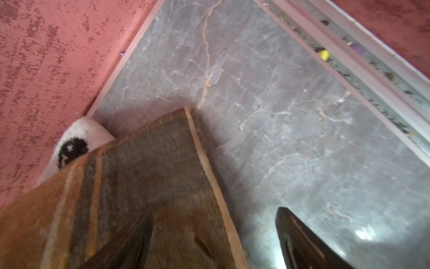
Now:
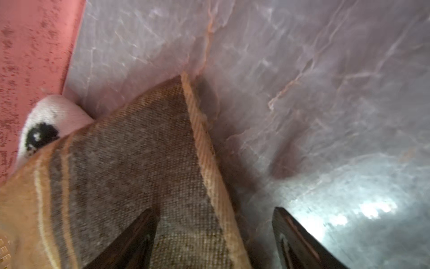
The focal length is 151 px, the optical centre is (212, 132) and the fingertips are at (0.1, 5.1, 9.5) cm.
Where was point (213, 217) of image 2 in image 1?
[207, 181]
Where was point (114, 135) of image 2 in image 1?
[139, 142]
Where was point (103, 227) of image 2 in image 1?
[130, 199]
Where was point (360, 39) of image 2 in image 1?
[279, 96]
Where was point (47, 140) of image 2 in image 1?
[78, 151]
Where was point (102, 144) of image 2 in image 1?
[130, 148]
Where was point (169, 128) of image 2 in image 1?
[178, 136]
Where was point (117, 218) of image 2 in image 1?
[141, 191]
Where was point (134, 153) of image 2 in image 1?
[154, 152]
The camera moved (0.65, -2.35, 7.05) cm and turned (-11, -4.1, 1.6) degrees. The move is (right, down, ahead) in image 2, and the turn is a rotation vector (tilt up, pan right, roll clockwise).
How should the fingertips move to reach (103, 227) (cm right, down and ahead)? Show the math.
Match in image 1: (130, 199)
Lens distortion: small
With the camera's turn undone = (130, 199) rotated by (11, 4.1, -1.6) degrees = (149, 167)
Shift in y = 167 - 227 = -60 px
Pixels from centre = 167 - 132 = 35 px
Depth = (focal length * move down - pixels from centre * move ahead) / shift = (151 * (-2.35) - 35 * 7.05) / (-60) = (-354.85 - 246.75) / (-60) = -601.6 / (-60) = 10.0 cm
Right of the camera ≈ -7.3 cm
Down from the camera ≈ 5.9 cm
Offset = (right, down, depth) - fingertips = (-7.3, 5.9, 10.0) - (0.1, 5.1, 9.5) = (-7.4, 0.8, 0.5) cm
If I closed now, would that point be between the fingertips? no
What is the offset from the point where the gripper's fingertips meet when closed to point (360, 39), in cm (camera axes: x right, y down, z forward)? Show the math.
Match in image 1: (279, 96)
Lens distortion: small
With the camera's turn undone = (279, 96) rotated by (11, 4.1, -1.6) degrees = (296, 59)
Shift in x = 296 - 360 = -64 px
Pixels from centre = 296 - 212 = 84 px
Depth = (focal length * move right - pixels from centre * move ahead) / shift = (151 * 0.65 - 84 * 7.05) / (-64) = (98.15 - 592.2) / (-64) = -494.05 / (-64) = 7.7 cm
Right of the camera ≈ 7.6 cm
Down from the camera ≈ -4.5 cm
Offset = (right, down, depth) - fingertips = (7.6, -4.5, 7.7) - (0.1, 5.1, 9.5) = (7.5, -9.6, -1.8) cm
If I closed now, would that point be between the fingertips? no
